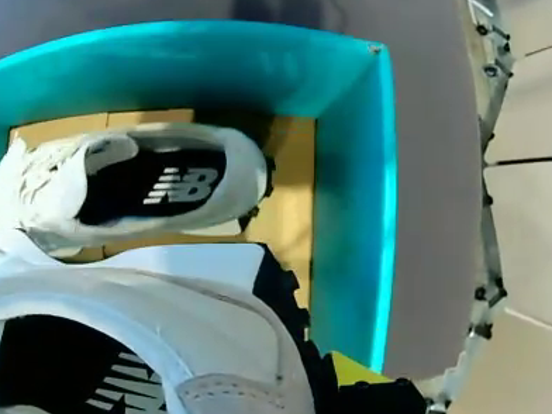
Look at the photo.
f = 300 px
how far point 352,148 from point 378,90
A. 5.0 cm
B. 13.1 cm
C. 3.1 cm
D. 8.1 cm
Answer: A
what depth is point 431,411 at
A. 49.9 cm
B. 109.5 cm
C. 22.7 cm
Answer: B
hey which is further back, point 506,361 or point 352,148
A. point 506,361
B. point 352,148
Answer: A
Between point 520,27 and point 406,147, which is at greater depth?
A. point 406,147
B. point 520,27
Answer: B
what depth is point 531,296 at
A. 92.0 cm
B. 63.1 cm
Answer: A
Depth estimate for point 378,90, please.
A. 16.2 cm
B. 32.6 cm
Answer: A
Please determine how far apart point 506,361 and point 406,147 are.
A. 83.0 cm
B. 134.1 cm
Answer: B
